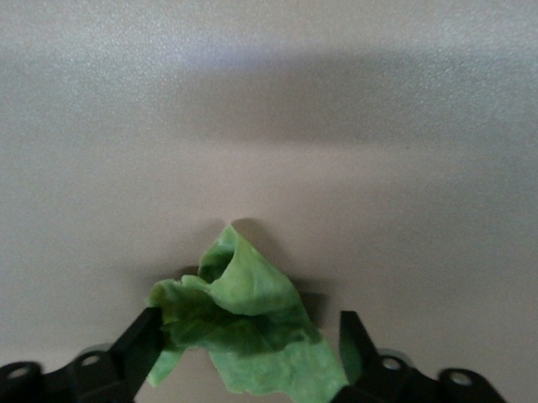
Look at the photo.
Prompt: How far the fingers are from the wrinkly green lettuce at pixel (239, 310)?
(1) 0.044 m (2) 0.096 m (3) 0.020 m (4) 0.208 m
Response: (1)

